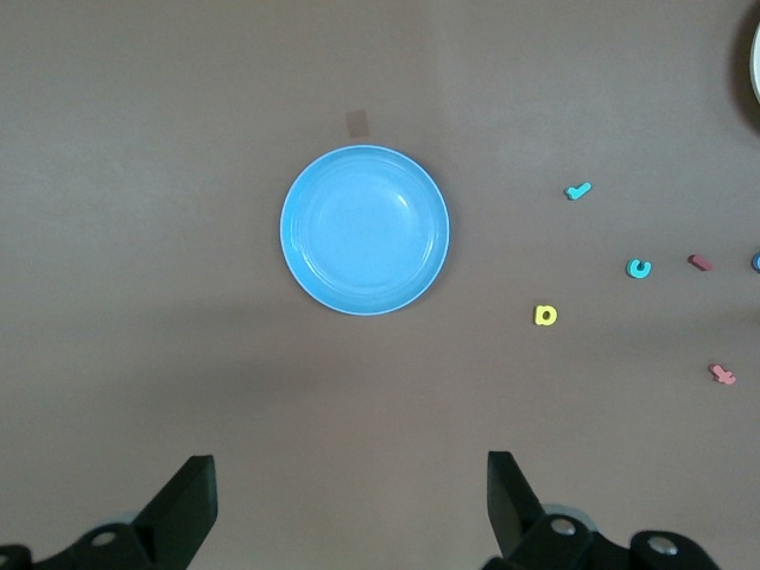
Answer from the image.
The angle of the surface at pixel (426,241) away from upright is 77°.
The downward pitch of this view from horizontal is 81°.
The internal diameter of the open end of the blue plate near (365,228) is 18.5 centimeters.
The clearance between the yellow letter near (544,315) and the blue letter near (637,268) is 9.7 centimeters.
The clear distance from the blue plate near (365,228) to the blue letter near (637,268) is 22.3 centimeters.
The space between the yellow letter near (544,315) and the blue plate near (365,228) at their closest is 13.1 centimeters.
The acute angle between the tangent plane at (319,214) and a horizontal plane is 9°.
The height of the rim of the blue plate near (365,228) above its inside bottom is 1.6 centimeters.
